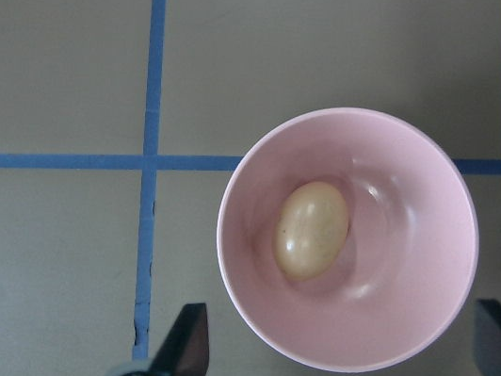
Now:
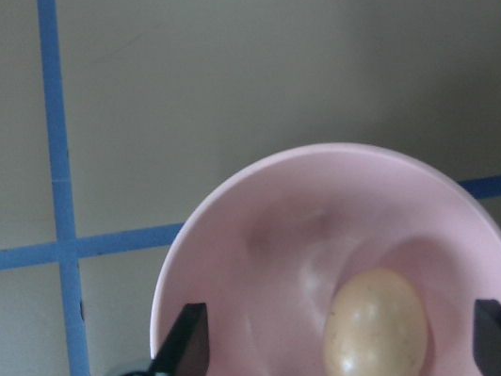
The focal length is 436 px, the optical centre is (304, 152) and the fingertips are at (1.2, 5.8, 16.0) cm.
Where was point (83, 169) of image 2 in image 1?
[170, 105]
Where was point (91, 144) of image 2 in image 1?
[179, 88]
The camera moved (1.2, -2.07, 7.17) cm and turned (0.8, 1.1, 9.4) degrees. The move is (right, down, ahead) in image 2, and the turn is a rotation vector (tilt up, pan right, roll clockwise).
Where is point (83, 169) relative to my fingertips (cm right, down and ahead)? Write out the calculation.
Same point in image 1: (170, 105)
Lens distortion: small
Without the rotation = (170, 105) rotated by (-0.8, -1.1, -9.4) degrees = (156, 134)
Disparity in x = 156 - 83 = 73 px
Pixels from centre = 156 - 304 = -148 px
Depth = (focal length * move right - pixels from centre * move ahead) / disparity = (436 * 1.2 - (-148) * 7.17) / 73 = (523.2 - (-1061.16)) / 73 = 1584.36 / 73 = 21.7 cm
Right of the camera = (x - centre x) * depth / focal length = (83 - 304) * 21.7 / 436 = -11.0 cm
Down from the camera = (y - centre y) * depth / focal length = (169 - 152) * 21.7 / 436 = 0.8 cm
From the fingertips = (right, down, depth) - fingertips = (-11.0, 0.8, 21.7) - (1.2, 5.8, 16.0) = (-12.2, -5.0, 5.7) cm
If I closed now, would that point be between the fingertips? no
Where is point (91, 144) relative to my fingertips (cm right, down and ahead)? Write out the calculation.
Same point in image 1: (179, 88)
Lens distortion: small
Without the rotation = (179, 88) rotated by (-0.8, -1.1, -9.4) degrees = (162, 116)
Disparity in x = 162 - 91 = 71 px
Pixels from centre = 162 - 304 = -142 px
Depth = (focal length * move right - pixels from centre * move ahead) / disparity = (436 * 1.2 - (-142) * 7.17) / 71 = (523.2 - (-1018.14)) / 71 = 1541.34 / 71 = 21.7 cm
Right of the camera = (x - centre x) * depth / focal length = (91 - 304) * 21.7 / 436 = -10.6 cm
Down from the camera = (y - centre y) * depth / focal length = (144 - 152) * 21.7 / 436 = -0.4 cm
From the fingertips = (right, down, depth) - fingertips = (-10.6, -0.4, 21.7) - (1.2, 5.8, 16.0) = (-11.8, -6.2, 5.7) cm
If I closed now, would that point be between the fingertips? no
